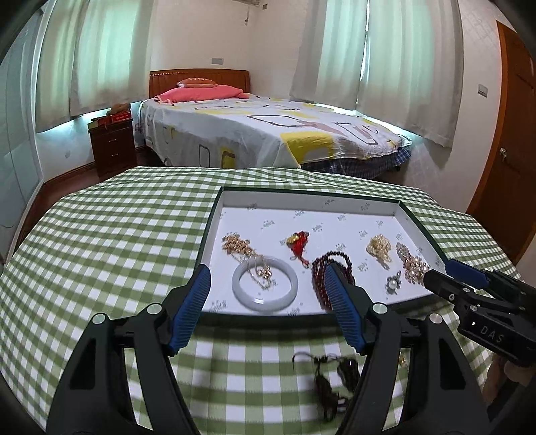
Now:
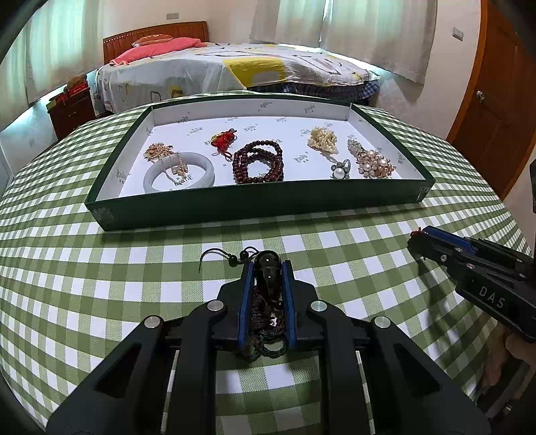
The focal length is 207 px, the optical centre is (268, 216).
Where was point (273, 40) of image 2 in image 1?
[313, 100]
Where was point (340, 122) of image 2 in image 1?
[389, 218]
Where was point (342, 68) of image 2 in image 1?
[378, 135]
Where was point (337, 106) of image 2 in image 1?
[387, 204]
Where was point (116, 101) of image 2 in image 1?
[158, 141]
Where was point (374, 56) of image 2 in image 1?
[407, 121]
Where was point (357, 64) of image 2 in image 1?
[391, 128]
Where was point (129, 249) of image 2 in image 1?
[226, 347]
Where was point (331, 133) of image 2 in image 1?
[387, 242]
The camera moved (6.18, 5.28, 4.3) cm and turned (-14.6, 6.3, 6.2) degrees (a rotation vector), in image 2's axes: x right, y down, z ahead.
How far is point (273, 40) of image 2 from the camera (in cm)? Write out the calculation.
In image 1: (313, 100)
Lens distortion: too large to triangulate
Depth by eye ~ 142.5 cm
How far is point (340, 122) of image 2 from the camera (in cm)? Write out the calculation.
In image 1: (389, 218)
Lens distortion: too large to triangulate
Depth by eye ~ 31.3 cm
